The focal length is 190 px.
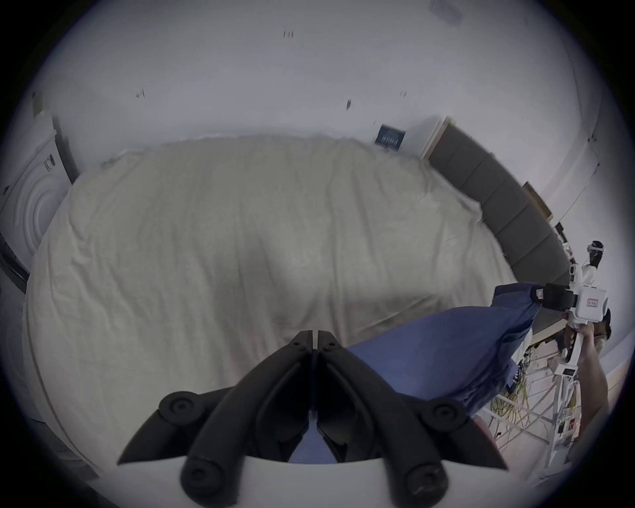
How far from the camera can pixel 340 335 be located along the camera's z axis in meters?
0.30

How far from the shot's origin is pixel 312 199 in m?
0.47

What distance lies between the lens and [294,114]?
0.70 metres

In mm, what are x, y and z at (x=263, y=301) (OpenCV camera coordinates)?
(-92, 80, 304)

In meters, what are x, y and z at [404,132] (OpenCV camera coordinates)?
(0.505, -0.715, 0.870)

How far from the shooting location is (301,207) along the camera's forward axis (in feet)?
1.47

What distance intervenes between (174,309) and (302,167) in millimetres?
518

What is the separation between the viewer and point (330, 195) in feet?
1.64

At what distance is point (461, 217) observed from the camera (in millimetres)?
630

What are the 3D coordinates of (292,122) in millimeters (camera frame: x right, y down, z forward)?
(-119, -619, 735)

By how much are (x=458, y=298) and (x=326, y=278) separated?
0.37 meters

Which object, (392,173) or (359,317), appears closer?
(359,317)

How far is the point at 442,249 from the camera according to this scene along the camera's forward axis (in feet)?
1.61

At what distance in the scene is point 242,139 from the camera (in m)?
0.61

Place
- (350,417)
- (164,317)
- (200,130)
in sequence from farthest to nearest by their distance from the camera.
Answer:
(200,130)
(164,317)
(350,417)

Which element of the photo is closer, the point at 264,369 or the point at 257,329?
the point at 264,369

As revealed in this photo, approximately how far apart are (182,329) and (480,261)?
0.86m

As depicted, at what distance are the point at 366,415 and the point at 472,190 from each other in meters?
1.05

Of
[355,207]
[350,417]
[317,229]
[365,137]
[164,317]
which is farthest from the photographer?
[365,137]

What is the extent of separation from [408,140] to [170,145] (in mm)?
1248

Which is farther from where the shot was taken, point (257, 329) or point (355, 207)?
point (355, 207)

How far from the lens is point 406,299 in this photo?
0.38 metres

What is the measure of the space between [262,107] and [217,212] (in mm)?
607
